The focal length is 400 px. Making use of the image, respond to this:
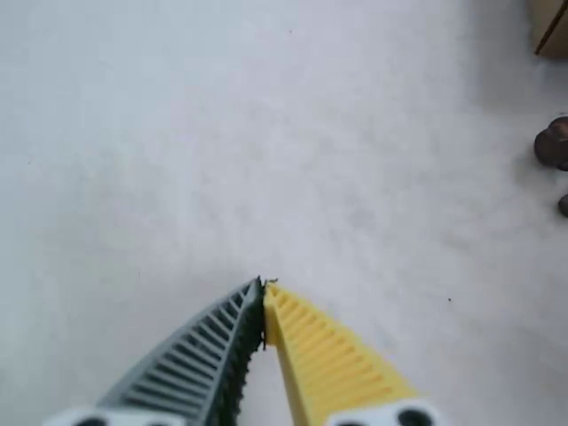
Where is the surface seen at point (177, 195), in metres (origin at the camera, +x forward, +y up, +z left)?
(0.185, 0.008, 0.050)

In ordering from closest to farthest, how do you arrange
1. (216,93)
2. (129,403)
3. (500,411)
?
1. (129,403)
2. (500,411)
3. (216,93)

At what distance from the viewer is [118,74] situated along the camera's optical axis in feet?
0.700

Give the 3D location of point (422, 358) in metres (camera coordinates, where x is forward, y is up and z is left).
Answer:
(0.154, -0.056, -0.052)

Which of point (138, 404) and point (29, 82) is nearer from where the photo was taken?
point (138, 404)

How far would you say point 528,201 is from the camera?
0.173m

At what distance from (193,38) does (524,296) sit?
20.2cm

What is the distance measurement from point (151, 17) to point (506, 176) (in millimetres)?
203

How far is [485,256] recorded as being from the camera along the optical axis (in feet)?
0.542

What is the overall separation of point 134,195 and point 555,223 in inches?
7.26

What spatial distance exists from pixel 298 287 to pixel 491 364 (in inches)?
3.07

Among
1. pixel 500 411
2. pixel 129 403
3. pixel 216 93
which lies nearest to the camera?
pixel 129 403

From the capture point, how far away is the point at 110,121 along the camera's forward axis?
0.665 feet

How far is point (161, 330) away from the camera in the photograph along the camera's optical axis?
6.42 inches

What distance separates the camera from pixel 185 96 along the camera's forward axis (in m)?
0.206

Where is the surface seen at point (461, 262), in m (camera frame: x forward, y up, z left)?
(0.165, -0.021, -0.072)

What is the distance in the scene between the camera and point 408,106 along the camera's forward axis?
19.4 centimetres

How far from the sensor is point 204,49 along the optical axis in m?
0.216

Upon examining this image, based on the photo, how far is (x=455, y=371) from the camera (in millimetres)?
151

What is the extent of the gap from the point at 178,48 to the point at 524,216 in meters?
0.189

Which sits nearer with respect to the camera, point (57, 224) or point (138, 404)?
point (138, 404)

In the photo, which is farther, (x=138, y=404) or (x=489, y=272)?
(x=489, y=272)

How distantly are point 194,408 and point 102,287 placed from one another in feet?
0.354
